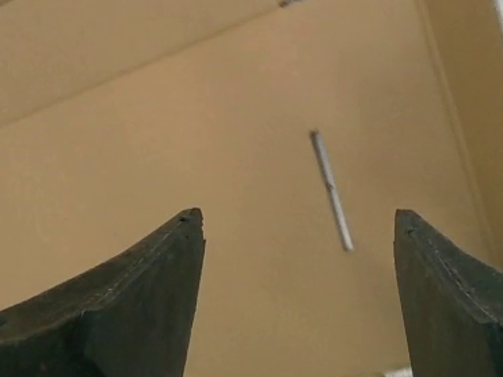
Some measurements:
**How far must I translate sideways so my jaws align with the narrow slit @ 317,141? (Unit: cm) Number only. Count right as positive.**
0.6

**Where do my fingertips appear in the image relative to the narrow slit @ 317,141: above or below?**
below

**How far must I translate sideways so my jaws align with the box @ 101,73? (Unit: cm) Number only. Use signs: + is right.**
-11.6

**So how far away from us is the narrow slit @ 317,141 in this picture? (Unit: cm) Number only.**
25.9

